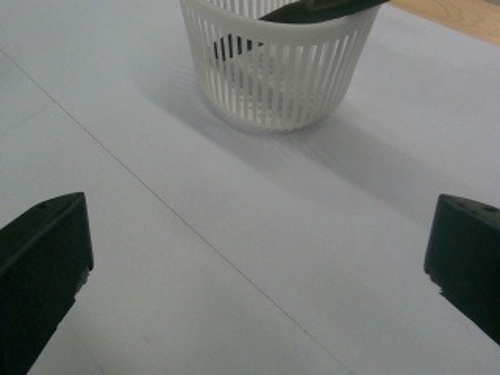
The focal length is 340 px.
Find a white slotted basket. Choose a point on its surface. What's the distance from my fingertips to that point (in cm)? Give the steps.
Where the fingertips would meet: pixel (252, 206), depth ≈ 11.2 cm
White slotted basket: pixel (274, 67), depth ≈ 20.7 cm
Forward = object depth - fingertip depth = 20.7 - 11.2 = 9.5 cm
Right of the fingertips ≈ 2.1 cm
Down from the fingertips ≈ -7.9 cm
Straight-line distance = √(forward² + right² + down²) = √(9.5² + 2.1² + (-7.9)²) = 12.5 cm
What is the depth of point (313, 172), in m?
0.24
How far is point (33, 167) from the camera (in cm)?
26.3
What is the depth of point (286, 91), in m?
0.22
